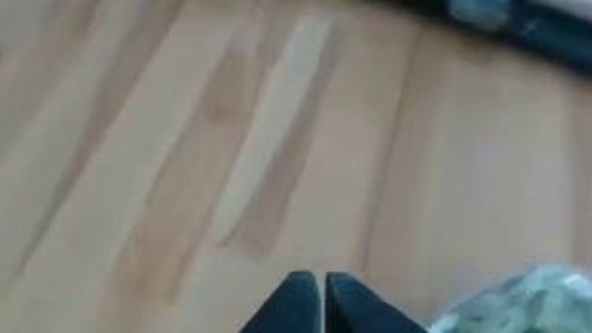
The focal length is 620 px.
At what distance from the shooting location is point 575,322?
33.6cm

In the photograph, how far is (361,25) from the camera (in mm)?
537

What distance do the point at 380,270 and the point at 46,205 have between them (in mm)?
208

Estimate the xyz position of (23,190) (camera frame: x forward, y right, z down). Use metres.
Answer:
(0.370, -0.164, 0.014)

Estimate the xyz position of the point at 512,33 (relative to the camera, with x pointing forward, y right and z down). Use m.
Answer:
(0.554, 0.188, -0.115)

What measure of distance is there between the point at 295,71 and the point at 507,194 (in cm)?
18.2

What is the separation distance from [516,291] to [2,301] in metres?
0.279

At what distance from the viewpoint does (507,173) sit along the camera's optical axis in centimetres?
46.9

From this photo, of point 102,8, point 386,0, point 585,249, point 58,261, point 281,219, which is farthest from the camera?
point 386,0

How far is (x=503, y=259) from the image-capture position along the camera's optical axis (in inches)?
16.55

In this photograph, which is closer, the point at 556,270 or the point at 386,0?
the point at 556,270

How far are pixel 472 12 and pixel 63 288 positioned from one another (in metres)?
0.403

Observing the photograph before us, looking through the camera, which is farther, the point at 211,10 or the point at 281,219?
the point at 211,10

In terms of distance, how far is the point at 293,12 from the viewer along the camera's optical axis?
0.528 metres

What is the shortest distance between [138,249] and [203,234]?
0.040m

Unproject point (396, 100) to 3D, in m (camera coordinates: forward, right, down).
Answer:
(0.490, 0.077, -0.051)

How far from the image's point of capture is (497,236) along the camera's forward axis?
16.97 inches

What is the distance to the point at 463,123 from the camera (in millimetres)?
492

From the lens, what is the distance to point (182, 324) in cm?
34.1

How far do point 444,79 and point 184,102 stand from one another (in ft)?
0.708

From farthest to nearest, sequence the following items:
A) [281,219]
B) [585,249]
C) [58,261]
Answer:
[585,249] → [281,219] → [58,261]

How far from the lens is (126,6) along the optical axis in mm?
486

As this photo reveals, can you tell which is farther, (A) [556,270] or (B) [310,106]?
(B) [310,106]
